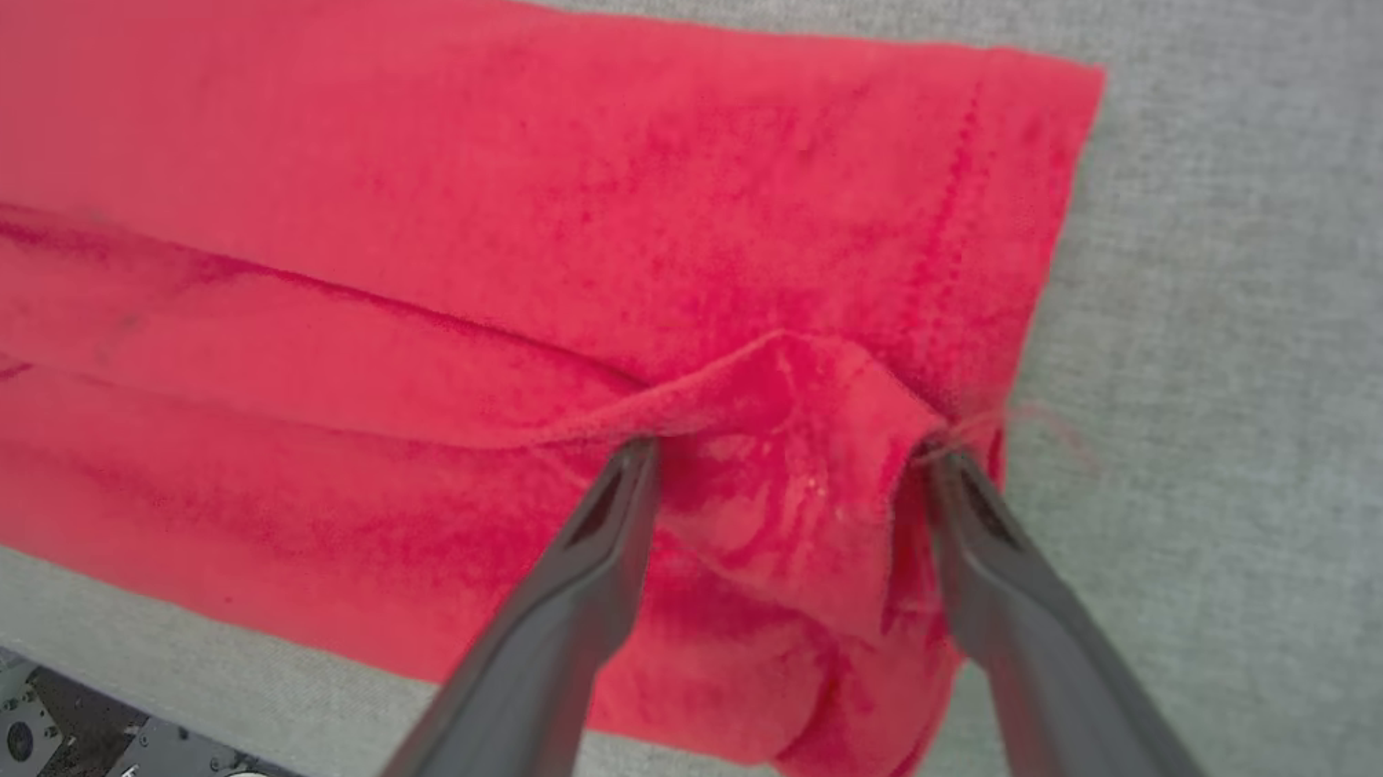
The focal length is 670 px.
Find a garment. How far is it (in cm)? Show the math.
Location: (372, 230)
Opposite edges: (411, 674), (504, 0)
Size in the image = √((504 − 411)² + (674 − 0)²) = 680 px
Real size ≈ 13.0 cm
Distance from the camera = focal length × real size / size in the image = 670 × 13.0 / 680 = 12.8 cm
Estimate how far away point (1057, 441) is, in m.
0.11
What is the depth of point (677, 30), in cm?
11.0
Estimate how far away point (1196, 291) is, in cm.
11.0
